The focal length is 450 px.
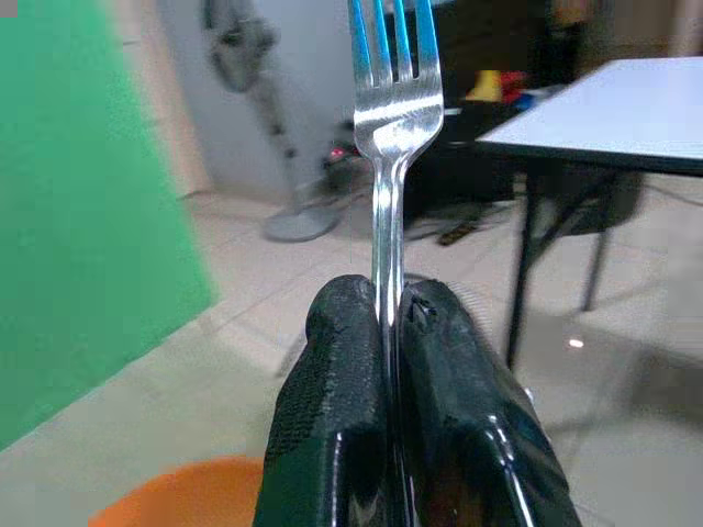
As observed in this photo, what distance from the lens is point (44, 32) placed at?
0.237m

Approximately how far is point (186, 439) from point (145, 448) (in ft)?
0.083

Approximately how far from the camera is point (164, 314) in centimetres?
34.1

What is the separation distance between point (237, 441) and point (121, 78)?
0.228 meters

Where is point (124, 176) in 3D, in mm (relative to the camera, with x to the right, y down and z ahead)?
(-148, -58, 287)

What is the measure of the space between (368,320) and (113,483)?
0.255m

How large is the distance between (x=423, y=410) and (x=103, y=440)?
0.294m

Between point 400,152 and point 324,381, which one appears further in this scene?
point 400,152

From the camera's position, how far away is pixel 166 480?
0.757 feet

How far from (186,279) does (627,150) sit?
0.486 metres

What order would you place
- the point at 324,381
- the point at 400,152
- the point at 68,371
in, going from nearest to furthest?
the point at 324,381
the point at 400,152
the point at 68,371

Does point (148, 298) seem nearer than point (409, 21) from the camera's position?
No

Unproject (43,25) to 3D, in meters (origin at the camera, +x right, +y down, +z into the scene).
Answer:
(-0.165, -0.127, 0.236)

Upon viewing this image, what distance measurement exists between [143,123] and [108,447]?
0.205 metres

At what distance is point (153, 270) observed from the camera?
32.3cm

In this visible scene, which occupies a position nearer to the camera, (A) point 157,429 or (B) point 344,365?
(B) point 344,365

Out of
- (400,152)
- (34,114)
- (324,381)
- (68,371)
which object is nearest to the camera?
(324,381)

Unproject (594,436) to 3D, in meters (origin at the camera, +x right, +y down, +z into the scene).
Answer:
(0.501, 0.358, 0.941)

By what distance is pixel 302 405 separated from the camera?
0.062 m

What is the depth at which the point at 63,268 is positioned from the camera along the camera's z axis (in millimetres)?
276

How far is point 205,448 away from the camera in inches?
10.47

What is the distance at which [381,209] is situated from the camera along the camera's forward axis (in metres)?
0.109

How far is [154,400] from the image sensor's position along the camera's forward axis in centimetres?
30.7
